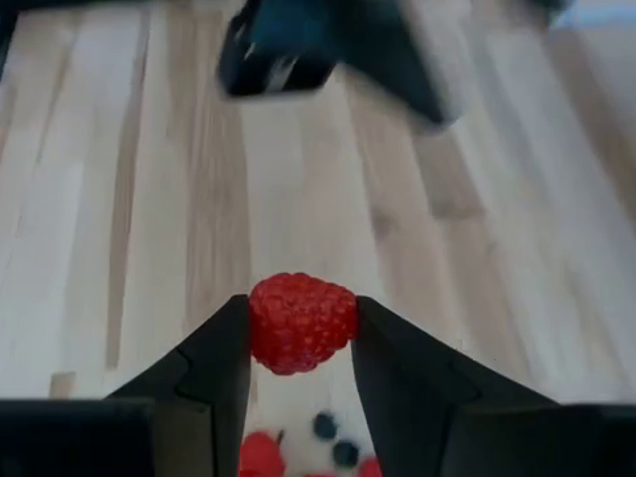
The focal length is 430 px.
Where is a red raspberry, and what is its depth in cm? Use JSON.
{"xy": [304, 317], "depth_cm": 9.0}
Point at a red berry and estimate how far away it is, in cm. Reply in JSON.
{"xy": [263, 445], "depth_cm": 23.2}
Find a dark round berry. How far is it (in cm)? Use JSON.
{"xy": [345, 451], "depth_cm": 23.9}
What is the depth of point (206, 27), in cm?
41.4
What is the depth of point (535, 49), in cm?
36.9
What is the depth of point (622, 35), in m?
0.37
